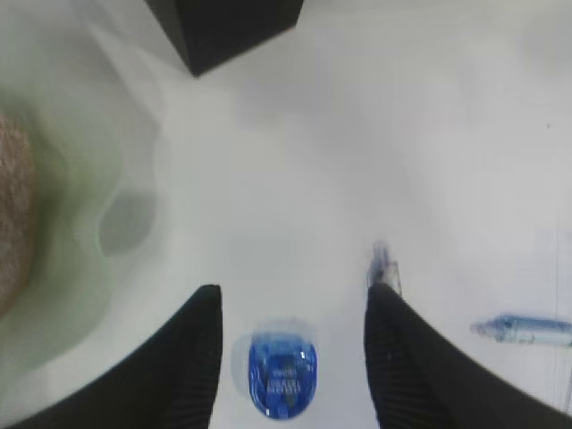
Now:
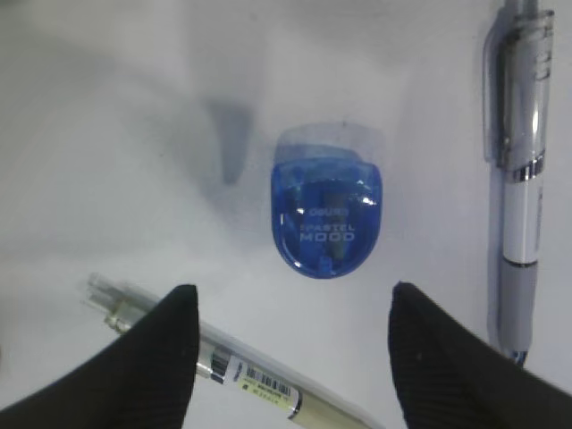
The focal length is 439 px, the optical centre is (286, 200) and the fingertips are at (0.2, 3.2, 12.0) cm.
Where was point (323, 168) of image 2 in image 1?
[281, 345]
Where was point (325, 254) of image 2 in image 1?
[283, 402]
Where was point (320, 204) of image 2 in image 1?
[279, 367]
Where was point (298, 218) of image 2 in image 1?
[266, 377]
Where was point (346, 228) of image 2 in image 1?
[295, 383]
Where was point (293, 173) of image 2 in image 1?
[263, 348]
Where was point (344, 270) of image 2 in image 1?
[295, 414]
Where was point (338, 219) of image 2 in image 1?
[290, 377]
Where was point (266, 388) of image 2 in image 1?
out of view
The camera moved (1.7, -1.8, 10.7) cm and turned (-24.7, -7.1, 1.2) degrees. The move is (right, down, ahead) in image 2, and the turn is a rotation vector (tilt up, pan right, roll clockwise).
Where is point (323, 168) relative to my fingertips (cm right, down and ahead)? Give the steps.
Same point in image 1: (281, 345)
Lens distortion: small
Without the rotation = (281, 345) rotated by (24.7, 7.1, -1.2) degrees = (336, 150)
Disparity in y = 150 - 168 = -18 px
Pixels from centre = 150 - 200 = -50 px
Depth = (focal length * move down - pixels from centre * move ahead) / disparity = (439 * (-1.8) - (-50) * 10.7) / (-18) = (-790.2 - (-535)) / (-18) = -255.2 / (-18) = 14.2 cm
Right of the camera = (x - centre x) * depth / focal length = (323 - 286) * 14.2 / 439 = 1.2 cm
Down from the camera = (y - centre y) * depth / focal length = (168 - 200) * 14.2 / 439 = -1.0 cm
Offset = (right, down, depth) - fingertips = (1.2, -1.0, 14.2) - (0.2, 3.2, 12.0) = (1.0, -4.2, 2.2) cm
If I closed now, would that point be between the fingertips? no
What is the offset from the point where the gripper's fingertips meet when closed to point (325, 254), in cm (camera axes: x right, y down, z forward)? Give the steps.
Same point in image 1: (283, 402)
Lens distortion: small
Without the rotation = (283, 402) rotated by (24.7, 7.1, -1.2) degrees = (338, 200)
Disparity in y = 200 - 254 = -54 px
Pixels from centre = 200 - 200 = 0 px
Depth = (focal length * move down - pixels from centre * move ahead) / disparity = (439 * (-1.8) - 0 * 10.7) / (-54) = (-790.2 - 0) / (-54) = -790.2 / (-54) = 14.6 cm
Right of the camera = (x - centre x) * depth / focal length = (325 - 286) * 14.6 / 439 = 1.3 cm
Down from the camera = (y - centre y) * depth / focal length = (254 - 200) * 14.6 / 439 = 1.8 cm
Offset = (right, down, depth) - fingertips = (1.3, 1.8, 14.6) - (0.2, 3.2, 12.0) = (1.1, -1.4, 2.6) cm
If I closed now, would that point be between the fingertips? no
